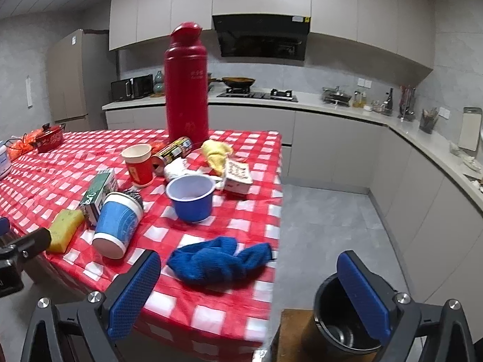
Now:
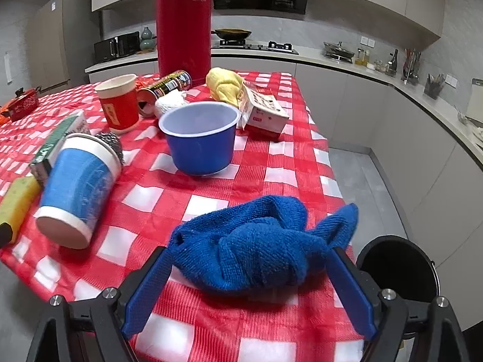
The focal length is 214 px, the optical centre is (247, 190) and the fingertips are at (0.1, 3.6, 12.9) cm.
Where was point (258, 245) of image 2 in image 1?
[206, 258]
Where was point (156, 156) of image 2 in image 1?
[164, 208]
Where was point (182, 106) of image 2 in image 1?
[181, 176]
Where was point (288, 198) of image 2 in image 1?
[228, 238]
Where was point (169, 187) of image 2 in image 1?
[172, 228]
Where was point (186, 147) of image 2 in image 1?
[181, 206]
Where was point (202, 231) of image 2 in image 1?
[185, 251]
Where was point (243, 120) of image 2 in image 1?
[222, 185]
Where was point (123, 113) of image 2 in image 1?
[142, 174]
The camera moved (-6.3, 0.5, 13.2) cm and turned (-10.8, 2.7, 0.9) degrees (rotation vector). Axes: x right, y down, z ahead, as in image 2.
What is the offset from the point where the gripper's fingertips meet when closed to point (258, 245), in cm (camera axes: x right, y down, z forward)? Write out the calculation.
In image 1: (206, 258)
Lens distortion: too large to triangulate
Depth ≈ 10.7 cm
Right of the camera = (x − centre x) × depth ÷ focal length = (258 − 247) × 10.7 ÷ 214 = 0.5 cm
Down from the camera = (y − centre y) × depth ÷ focal length = (245 − 190) × 10.7 ÷ 214 = 2.8 cm
Offset = (right, down, depth) − fingertips = (0.5, 2.8, 10.7) − (0.1, 3.6, 12.9) = (0.4, -0.8, -2.2) cm
Between the fingers? maybe
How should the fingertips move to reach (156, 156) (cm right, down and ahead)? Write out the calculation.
In image 1: (164, 208)
Lens distortion: too large to triangulate
Depth ≈ 22.9 cm
Right of the camera ≈ -10.6 cm
Down from the camera ≈ -3.9 cm
Offset = (right, down, depth) − fingertips = (-10.6, -3.9, 22.9) − (0.1, 3.6, 12.9) = (-10.7, -7.5, 10.0) cm
Between the fingers? no
